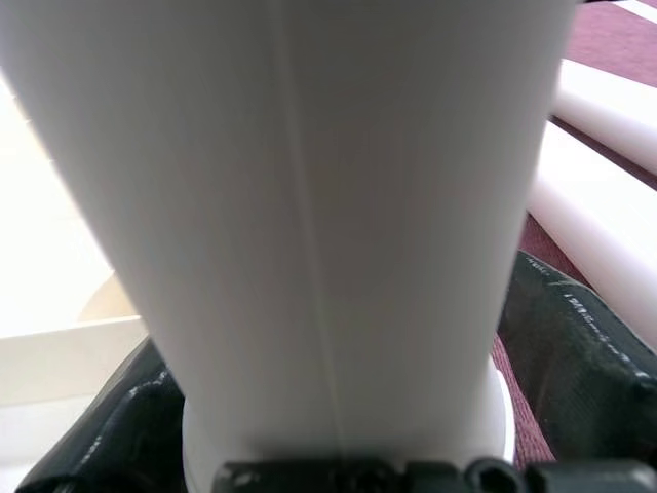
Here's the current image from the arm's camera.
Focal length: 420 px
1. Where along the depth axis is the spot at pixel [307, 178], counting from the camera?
0.042 m
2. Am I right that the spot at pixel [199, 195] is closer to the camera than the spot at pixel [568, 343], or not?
yes
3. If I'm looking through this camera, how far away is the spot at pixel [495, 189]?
0.046 m
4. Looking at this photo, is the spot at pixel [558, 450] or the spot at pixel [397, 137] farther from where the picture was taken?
the spot at pixel [558, 450]
